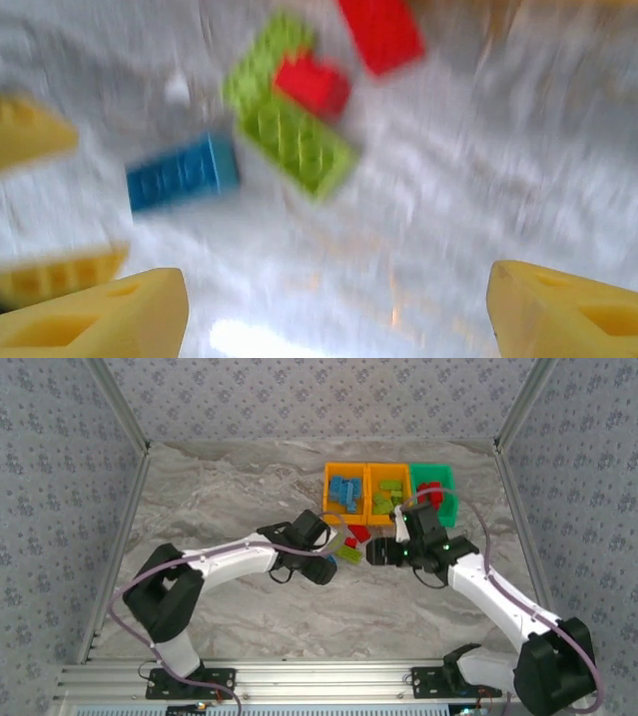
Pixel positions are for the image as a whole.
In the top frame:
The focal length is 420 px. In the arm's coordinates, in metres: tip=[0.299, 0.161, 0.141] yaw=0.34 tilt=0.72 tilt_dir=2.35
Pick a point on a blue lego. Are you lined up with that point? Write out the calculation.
Blue lego: at (181, 171)
Spot straight below the gripper: (425, 241)
Offset right in the image ≈ -0.131 m
Offset up in the image ≈ 0.040 m
Image right, in the arm's axes = (cos(yaw), sin(yaw)) = (cos(0.34), sin(0.34)) = (0.943, 0.333)
Image up, in the arm's axes = (-sin(yaw), cos(yaw)) = (-0.333, 0.943)
Move = offset right × image right + offset up × image up = -0.131 × (0.943, 0.333) + 0.040 × (-0.333, 0.943) = (-0.137, -0.006) m
Target = tip + move = (0.299, 0.161) + (-0.137, -0.006) = (0.162, 0.155) m
Length of the move = √((-0.137)² + (-0.006)²) = 0.137 m
Lined up (within 0.02 m)? 0.137 ≥ 0.02, so no
